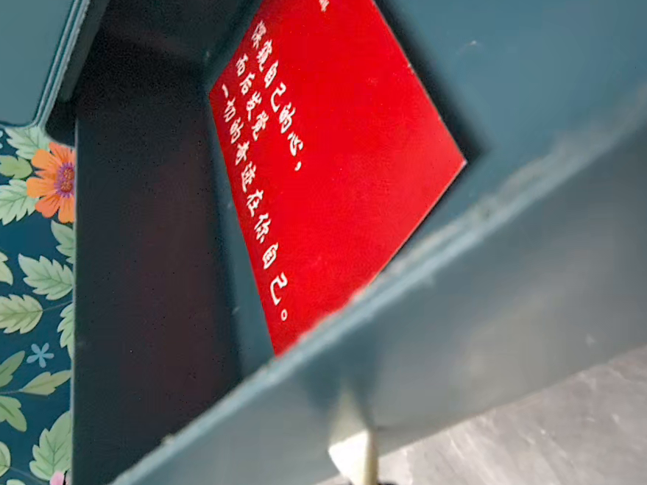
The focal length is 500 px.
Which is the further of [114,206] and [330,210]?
[114,206]

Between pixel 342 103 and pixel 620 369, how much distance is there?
0.118 meters

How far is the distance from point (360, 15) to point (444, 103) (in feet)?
0.165

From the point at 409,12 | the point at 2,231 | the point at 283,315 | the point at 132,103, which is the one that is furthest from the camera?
the point at 2,231

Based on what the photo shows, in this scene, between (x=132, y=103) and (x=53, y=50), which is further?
(x=132, y=103)

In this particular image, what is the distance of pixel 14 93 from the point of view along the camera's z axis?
17.3 cm

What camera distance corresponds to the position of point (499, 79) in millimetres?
122

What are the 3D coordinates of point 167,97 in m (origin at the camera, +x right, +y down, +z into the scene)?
(-0.068, -0.060, 0.220)

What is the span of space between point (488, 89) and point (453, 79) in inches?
0.46

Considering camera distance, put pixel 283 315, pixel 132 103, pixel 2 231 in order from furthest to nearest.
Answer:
pixel 2 231
pixel 132 103
pixel 283 315

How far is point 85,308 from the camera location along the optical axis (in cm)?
15.9

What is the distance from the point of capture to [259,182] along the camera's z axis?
190 millimetres

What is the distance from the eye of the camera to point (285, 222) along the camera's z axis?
0.577ft

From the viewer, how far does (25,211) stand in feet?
2.211

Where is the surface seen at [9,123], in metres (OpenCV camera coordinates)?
(-0.113, -0.041, 0.183)

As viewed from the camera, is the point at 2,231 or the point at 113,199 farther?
the point at 2,231

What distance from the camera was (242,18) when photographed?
8.71 inches

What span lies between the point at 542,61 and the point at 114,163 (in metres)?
0.151

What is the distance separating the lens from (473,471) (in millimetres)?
185

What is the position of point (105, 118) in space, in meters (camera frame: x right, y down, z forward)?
(-0.084, -0.045, 0.196)

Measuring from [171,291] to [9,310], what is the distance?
1.963 feet

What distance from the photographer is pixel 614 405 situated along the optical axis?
0.491ft

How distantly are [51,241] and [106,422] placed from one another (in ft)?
2.037
